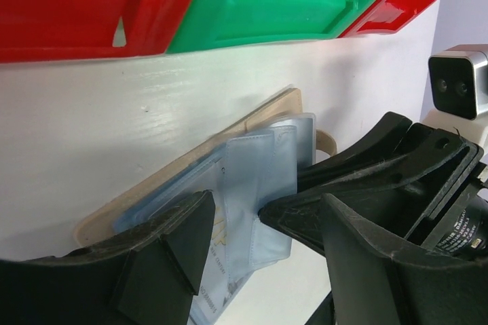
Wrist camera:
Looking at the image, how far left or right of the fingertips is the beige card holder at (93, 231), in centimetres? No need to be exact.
Estimate: 7 cm to the left.
